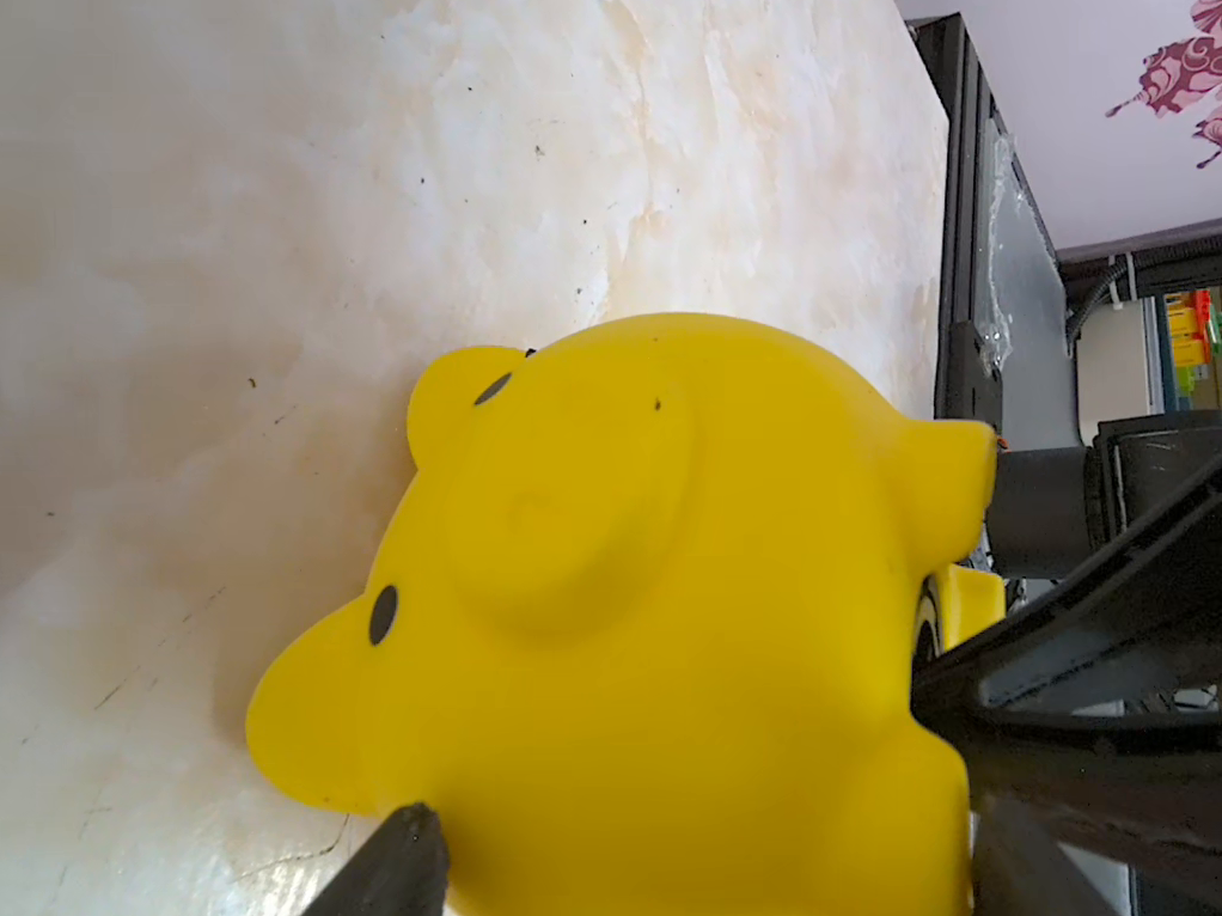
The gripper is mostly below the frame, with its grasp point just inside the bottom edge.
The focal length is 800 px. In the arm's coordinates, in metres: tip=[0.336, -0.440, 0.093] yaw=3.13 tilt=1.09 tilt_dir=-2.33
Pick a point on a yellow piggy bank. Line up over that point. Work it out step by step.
Yellow piggy bank: at (631, 582)
Going straight down, the gripper lands at: (692, 855)
Offset right in the picture: about -0.004 m
Offset up in the picture: about 0.030 m
Picture right, in the arm's axes = (cos(yaw), sin(yaw)) = (cos(3.13), sin(3.13)) = (-1.000, 0.012)
Picture up, in the arm's axes = (-sin(yaw), cos(yaw)) = (-0.012, -1.000)
Move = offset right * picture right + offset up * picture up = -0.004 * (-1.000, 0.012) + 0.030 * (-0.012, -1.000) = (0.004, -0.030) m
New position = tip + move = (0.336, -0.440) + (0.004, -0.030) = (0.340, -0.470) m
Length of the move = sqrt(0.004^2 + (-0.030)^2) = 0.030 m
Lined up to begin with (within 0.02 m)? 0.030 >= 0.02, so no
